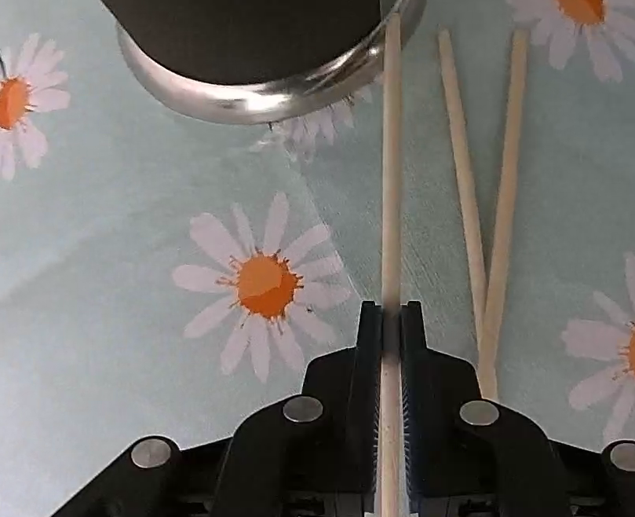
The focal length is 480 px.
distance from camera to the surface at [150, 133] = 15.8 centimeters
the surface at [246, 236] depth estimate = 15.2 centimeters
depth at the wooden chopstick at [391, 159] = 13.6 centimeters
